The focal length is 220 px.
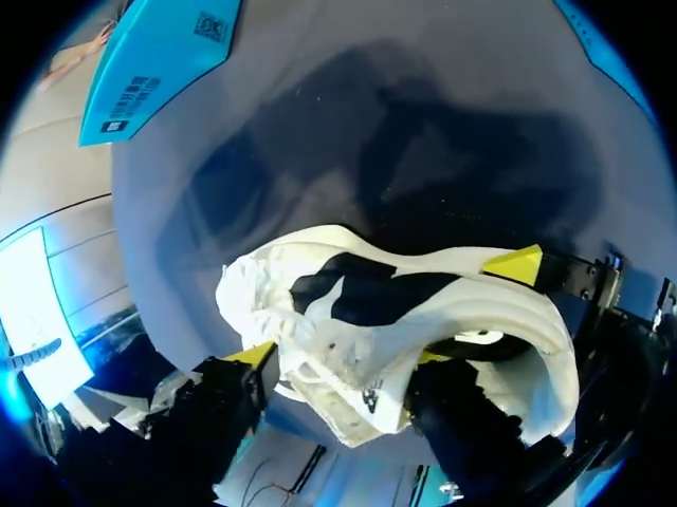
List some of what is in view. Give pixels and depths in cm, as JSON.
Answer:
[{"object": "sneaker", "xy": [349, 338], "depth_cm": 9.6}]

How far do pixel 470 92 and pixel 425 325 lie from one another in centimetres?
16.5

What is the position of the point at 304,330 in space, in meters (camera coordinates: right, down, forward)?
(-0.017, 0.037, 0.111)

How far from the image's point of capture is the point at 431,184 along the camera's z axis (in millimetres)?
146

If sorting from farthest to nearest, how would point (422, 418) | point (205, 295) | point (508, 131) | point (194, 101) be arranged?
point (205, 295), point (194, 101), point (508, 131), point (422, 418)

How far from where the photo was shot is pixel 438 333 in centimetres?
8.5

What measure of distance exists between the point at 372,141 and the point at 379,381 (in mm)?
155

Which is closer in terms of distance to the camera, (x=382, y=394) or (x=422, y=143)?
(x=382, y=394)

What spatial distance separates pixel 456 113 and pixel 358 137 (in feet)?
0.26

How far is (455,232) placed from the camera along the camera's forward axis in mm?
150

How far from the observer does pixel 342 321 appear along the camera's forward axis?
0.10 meters

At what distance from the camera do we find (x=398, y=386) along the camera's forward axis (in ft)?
0.25

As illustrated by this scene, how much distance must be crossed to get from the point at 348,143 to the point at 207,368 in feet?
0.56

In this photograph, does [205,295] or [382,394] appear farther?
[205,295]

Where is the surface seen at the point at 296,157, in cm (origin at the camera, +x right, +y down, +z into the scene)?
(-3.4, -8.6, 17.4)

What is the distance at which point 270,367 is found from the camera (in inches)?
3.50

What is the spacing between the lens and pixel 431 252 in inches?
6.37

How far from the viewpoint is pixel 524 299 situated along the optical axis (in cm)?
8.0
